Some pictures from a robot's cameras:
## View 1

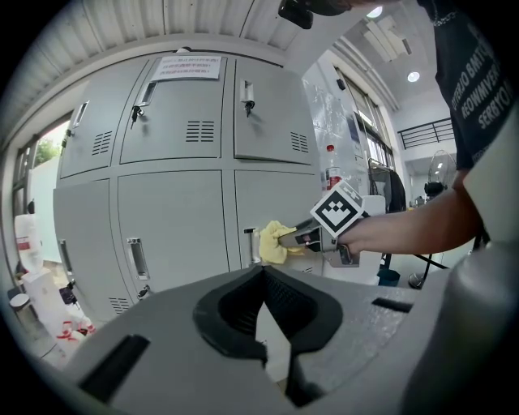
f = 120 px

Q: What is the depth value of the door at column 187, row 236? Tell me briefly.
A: 254 millimeters.
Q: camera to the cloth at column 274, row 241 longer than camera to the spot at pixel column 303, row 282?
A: Yes.
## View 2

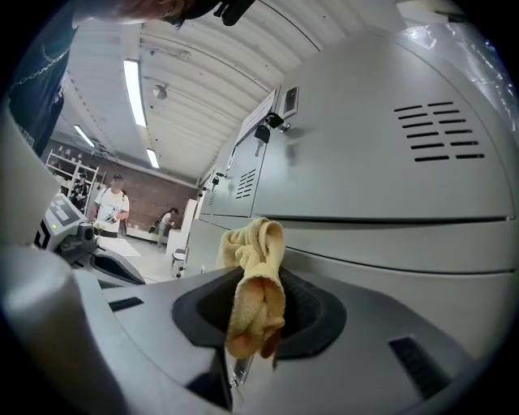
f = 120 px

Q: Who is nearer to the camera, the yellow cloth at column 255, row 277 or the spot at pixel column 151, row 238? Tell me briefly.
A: That would be the yellow cloth at column 255, row 277.
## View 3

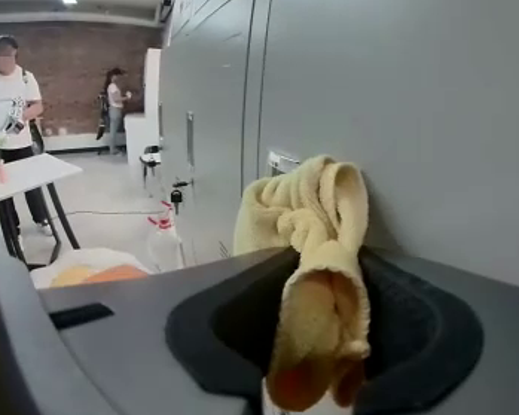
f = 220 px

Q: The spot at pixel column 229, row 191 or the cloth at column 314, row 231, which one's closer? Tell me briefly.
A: The cloth at column 314, row 231, by the look of it.
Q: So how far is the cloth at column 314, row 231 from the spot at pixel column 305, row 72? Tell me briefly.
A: Around 93 millimeters, point to point.
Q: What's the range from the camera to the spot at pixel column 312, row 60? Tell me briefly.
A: The camera is 108 millimeters from the spot at pixel column 312, row 60.
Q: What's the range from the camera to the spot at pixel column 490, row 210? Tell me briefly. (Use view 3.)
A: 54 millimeters from the camera.
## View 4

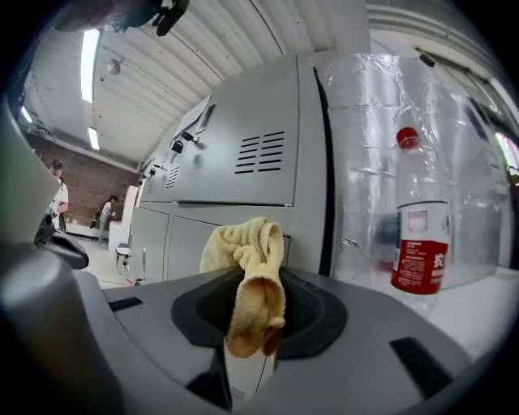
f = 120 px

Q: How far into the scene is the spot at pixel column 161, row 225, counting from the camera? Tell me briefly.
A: It's about 281 millimeters away.
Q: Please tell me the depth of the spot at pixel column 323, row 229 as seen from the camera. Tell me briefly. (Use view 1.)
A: The depth is 202 millimeters.
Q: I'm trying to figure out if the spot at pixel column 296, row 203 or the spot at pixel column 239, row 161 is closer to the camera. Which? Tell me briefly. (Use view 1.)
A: The spot at pixel column 239, row 161 is closest.
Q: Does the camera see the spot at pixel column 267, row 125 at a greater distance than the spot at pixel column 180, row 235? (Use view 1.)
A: Yes.
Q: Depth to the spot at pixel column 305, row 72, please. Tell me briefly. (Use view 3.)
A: Maybe 116 millimeters.
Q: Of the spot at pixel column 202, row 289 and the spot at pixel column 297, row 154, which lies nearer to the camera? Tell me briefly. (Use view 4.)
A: Closer: the spot at pixel column 202, row 289
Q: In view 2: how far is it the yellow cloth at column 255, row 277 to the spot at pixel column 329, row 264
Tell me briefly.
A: My estimate is 61 millimeters.
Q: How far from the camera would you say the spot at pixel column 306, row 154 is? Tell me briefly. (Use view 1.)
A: Depth: 369 millimeters.
